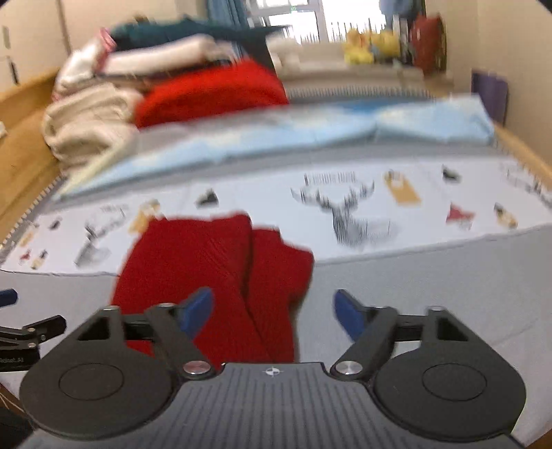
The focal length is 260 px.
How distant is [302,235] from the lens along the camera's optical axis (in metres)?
0.449

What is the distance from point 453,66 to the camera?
3.042 feet

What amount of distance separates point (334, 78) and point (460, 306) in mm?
1216

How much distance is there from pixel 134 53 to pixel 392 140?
1.046 m

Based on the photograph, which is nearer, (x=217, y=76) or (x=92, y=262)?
(x=92, y=262)

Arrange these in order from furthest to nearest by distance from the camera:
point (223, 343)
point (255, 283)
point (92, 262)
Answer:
point (92, 262) > point (255, 283) > point (223, 343)

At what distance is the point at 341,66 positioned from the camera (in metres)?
1.114

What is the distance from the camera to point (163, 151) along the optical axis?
2.663 feet

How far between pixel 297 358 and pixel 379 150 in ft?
1.931

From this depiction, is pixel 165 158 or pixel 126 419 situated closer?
pixel 126 419

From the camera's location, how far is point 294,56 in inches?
44.18

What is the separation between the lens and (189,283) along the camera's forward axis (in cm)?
28.9

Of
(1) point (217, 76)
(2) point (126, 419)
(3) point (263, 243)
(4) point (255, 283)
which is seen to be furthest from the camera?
(1) point (217, 76)

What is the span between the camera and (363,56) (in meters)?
1.046

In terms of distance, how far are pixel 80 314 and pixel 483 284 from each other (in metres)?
0.701

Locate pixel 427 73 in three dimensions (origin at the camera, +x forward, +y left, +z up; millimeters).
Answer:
(1008, -827, 852)

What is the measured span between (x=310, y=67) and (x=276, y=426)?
4.652ft

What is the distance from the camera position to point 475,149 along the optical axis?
0.606 m

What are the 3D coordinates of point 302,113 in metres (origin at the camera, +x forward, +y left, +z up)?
(0.820, -0.099, 0.408)

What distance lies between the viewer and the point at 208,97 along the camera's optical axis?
0.749 meters

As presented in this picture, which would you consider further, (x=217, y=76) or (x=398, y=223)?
(x=217, y=76)

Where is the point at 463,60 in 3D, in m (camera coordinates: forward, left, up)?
(0.877, -1.042, 0.940)

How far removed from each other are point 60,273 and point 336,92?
1.366m
